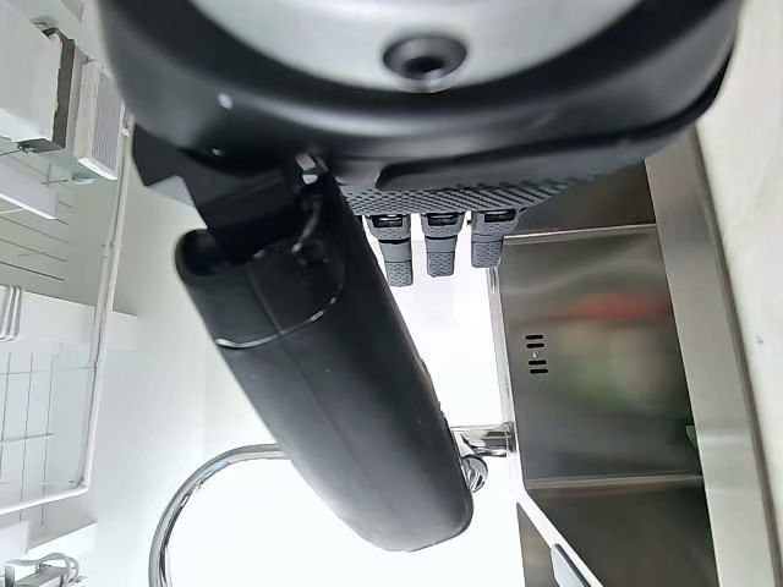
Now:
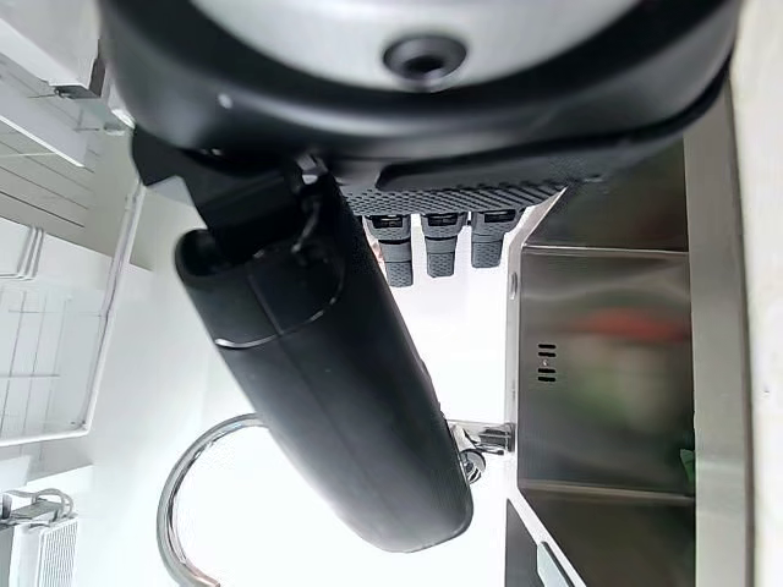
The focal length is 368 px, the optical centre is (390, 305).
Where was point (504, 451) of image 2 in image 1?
[507, 453]
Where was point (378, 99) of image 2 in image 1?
on the gripper
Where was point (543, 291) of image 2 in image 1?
[523, 283]
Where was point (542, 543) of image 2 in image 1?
[555, 546]
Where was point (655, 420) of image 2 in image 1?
[654, 399]
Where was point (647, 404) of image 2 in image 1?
[644, 384]
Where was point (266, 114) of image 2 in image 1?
on the gripper
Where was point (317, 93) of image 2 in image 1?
on the gripper
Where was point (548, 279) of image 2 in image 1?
[526, 270]
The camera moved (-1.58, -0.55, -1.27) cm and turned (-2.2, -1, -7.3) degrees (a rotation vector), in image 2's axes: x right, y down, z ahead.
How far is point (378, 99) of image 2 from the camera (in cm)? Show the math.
Match in image 1: it moves with the camera, so can't triangulate
Depth by eye ~ 4.6 cm
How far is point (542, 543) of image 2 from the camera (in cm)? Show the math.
Match in image 1: (555, 546)
Lens distortion: small
With the camera's turn undone = (555, 546) rotated by (2.2, 1, 7.3) degrees = (528, 547)
Shift in x = 528 - 542 = -14 px
Pixels from centre = 528 - 390 = 138 px
Depth = (focal length * move right - pixels from centre * move ahead) / shift = (368 * (-1.58) - 138 * (-1.27)) / (-14) = (-581.44 - (-175.26)) / (-14) = -406.18 / (-14) = 29.0 cm
